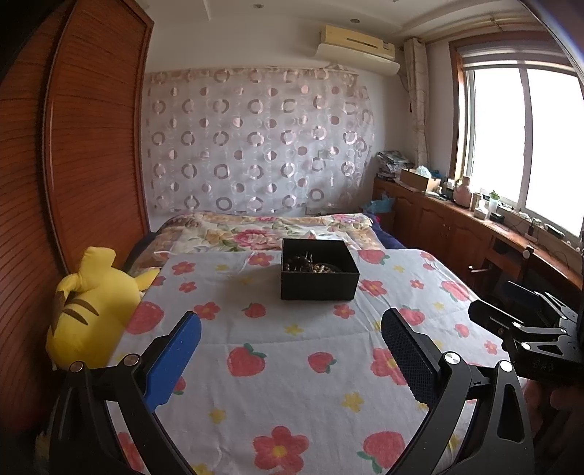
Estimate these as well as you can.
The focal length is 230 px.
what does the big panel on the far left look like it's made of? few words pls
reddish-brown wood
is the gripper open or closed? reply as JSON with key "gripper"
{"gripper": "open"}
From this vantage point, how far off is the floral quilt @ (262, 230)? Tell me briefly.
Depth: 135.0 centimetres.
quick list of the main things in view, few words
black box, printed cloth, yellow plush, curtain, air conditioner, windows, wooden cabinets, gripper
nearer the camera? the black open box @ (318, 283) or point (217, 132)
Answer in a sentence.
The nearer one is the black open box @ (318, 283).
